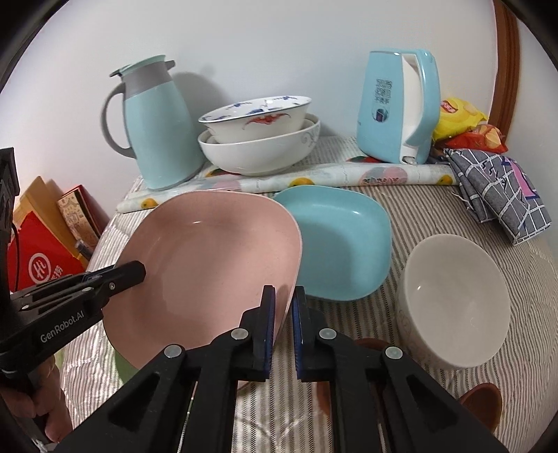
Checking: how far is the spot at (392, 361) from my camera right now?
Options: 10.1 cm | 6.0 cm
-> 6.0 cm
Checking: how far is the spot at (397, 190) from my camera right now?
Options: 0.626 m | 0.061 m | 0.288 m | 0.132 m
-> 0.288 m
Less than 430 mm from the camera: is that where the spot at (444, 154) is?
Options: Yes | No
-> Yes
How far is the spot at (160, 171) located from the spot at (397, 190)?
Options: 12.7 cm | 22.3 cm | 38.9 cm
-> 38.9 cm
